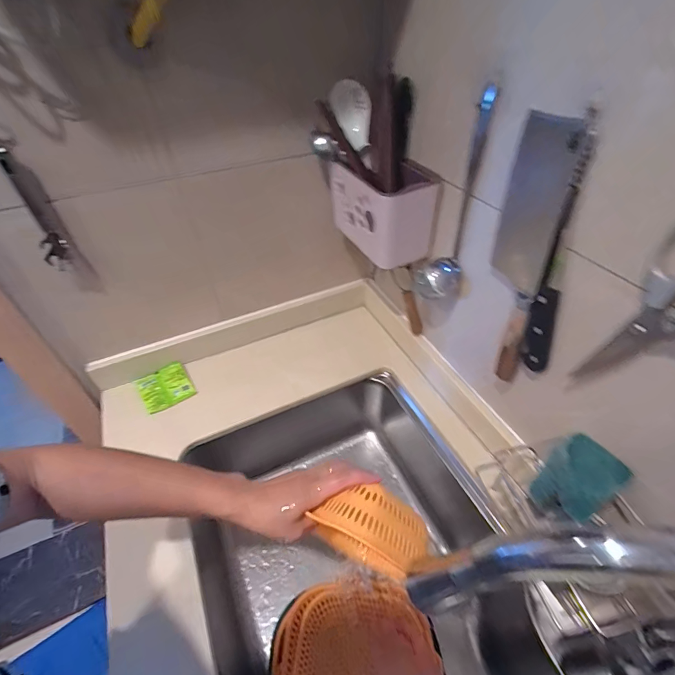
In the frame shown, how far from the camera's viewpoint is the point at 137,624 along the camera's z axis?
0.460 meters

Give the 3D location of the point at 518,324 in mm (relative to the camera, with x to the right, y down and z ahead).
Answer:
(222, -15, 450)

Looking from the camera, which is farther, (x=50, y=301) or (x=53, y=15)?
(x=50, y=301)

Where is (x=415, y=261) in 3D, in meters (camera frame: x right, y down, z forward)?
(0.126, -0.123, 0.593)

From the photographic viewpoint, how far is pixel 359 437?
836 mm

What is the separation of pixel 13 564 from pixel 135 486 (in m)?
1.415

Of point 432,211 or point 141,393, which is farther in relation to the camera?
point 141,393

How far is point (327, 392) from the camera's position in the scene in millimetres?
701

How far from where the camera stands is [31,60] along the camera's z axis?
39.1 centimetres

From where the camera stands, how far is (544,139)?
363mm

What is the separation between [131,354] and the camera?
2.300 feet

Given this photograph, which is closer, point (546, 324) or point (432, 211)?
point (546, 324)

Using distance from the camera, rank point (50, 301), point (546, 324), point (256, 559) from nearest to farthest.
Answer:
point (546, 324) < point (50, 301) < point (256, 559)

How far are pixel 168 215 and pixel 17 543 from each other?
1.367 metres

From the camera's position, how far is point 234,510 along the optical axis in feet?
1.189

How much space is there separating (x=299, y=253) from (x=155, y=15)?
464mm

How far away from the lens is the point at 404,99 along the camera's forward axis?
0.522 metres

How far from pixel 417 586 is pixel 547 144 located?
422 millimetres

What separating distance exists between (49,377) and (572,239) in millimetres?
841

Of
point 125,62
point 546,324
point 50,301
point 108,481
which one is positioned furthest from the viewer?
point 50,301

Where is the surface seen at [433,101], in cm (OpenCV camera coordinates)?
(13.6, -33.2, 51.6)

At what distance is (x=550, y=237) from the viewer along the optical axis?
0.388 meters

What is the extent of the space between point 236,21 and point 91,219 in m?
0.362
